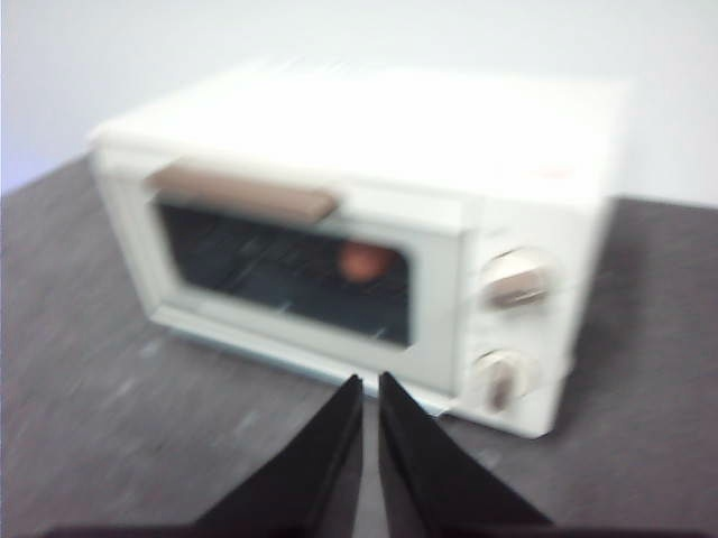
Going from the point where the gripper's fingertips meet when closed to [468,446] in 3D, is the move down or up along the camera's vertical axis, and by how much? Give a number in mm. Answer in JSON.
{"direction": "down", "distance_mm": 102}

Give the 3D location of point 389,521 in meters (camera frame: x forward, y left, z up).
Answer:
(0.104, -0.004, -0.052)

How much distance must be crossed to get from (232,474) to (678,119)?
60.0cm

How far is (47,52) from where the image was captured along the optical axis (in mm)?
843

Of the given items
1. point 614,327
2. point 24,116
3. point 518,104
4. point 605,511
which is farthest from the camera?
point 24,116

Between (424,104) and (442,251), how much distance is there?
13.7 cm

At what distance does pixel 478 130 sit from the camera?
32.8 cm

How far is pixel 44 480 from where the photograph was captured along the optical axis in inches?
14.30

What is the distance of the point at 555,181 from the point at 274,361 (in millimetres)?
281

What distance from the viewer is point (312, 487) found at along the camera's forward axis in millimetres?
74

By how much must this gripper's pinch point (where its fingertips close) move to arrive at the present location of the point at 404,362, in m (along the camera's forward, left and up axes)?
(0.242, -0.025, -0.039)

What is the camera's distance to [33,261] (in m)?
0.606

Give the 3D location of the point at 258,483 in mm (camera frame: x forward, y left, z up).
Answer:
(75, 16, -32)

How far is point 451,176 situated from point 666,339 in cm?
30.0

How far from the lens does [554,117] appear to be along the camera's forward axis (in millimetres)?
340

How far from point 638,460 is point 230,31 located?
0.711 meters

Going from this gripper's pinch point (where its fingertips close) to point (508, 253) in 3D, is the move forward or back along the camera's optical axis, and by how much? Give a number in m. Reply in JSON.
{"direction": "forward", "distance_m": 0.153}

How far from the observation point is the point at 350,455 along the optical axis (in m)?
0.094

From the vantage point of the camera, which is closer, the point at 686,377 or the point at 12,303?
the point at 686,377

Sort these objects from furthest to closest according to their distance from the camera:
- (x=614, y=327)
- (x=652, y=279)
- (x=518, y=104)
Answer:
(x=652, y=279)
(x=614, y=327)
(x=518, y=104)

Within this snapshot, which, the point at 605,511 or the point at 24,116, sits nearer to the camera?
the point at 605,511

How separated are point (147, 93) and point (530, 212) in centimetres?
76.5

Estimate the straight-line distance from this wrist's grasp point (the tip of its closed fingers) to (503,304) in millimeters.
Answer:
168

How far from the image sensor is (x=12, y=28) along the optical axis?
83.6 centimetres

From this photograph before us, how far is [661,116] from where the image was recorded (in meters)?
0.592

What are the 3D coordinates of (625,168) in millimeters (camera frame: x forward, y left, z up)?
(641, -324, 125)

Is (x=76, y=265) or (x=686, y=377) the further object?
(x=76, y=265)
